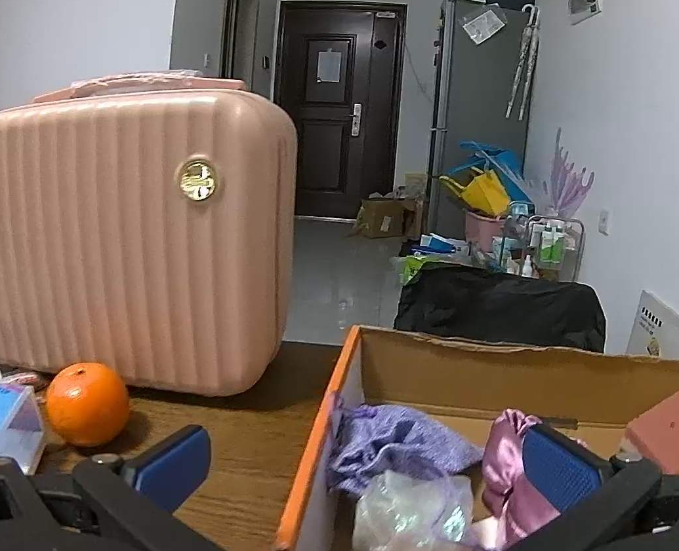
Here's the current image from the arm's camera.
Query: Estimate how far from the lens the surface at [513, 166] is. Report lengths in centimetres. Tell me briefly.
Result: Seen from the camera, the surface at [513, 166] lies at a depth of 235.0cm.
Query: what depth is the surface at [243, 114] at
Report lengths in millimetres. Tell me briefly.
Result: The z-distance from the camera to the surface at [243, 114] is 302mm.
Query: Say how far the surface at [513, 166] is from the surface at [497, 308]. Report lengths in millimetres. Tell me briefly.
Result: A straight line from the surface at [513, 166] to the surface at [497, 308] would be 1486mm long.
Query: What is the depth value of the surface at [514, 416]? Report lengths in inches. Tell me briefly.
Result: The distance between the lens and the surface at [514, 416] is 10.8in.
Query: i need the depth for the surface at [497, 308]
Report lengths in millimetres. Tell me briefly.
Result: From the lens, the surface at [497, 308] is about 1108mm away.
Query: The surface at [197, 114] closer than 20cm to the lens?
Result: No.
